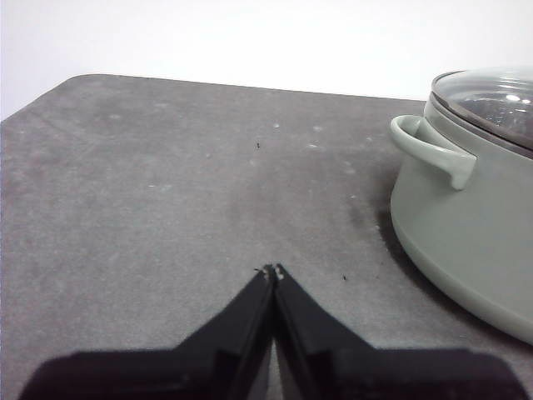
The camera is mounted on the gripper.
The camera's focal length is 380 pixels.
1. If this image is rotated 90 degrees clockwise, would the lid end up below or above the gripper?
below
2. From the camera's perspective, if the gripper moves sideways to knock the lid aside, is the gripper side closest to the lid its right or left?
right
